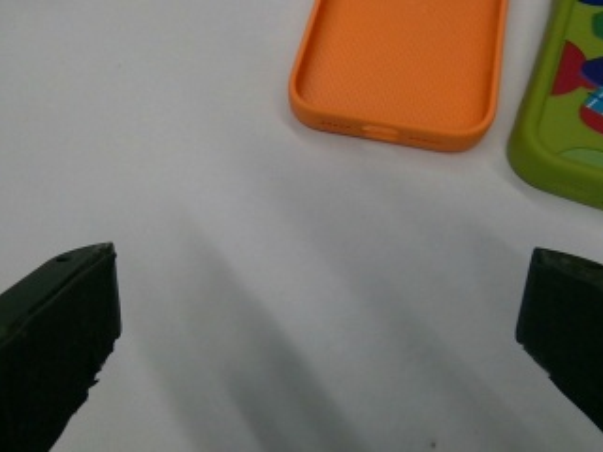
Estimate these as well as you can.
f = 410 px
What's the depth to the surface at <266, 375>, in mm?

About 126 mm

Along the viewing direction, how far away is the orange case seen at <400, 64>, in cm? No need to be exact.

About 17 cm

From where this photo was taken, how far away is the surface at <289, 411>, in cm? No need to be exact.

About 12 cm

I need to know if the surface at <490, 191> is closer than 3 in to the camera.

No

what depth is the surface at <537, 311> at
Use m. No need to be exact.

About 0.08 m

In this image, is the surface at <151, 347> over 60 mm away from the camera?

Yes

